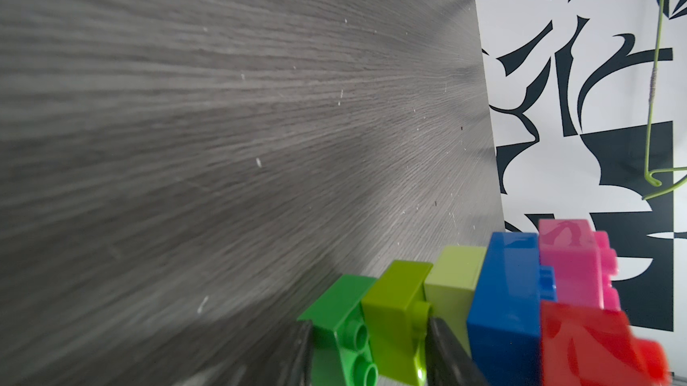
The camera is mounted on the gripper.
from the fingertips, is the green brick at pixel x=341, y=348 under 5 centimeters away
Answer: yes
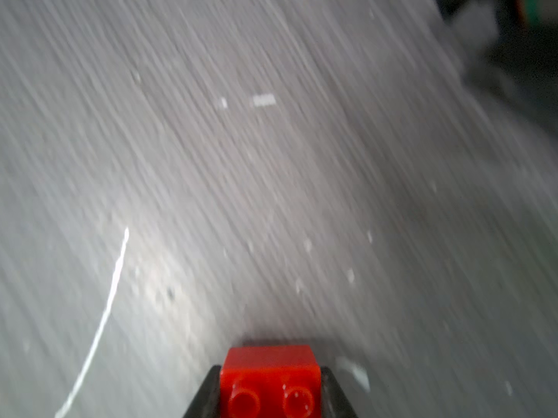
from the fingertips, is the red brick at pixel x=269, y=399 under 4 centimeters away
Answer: yes
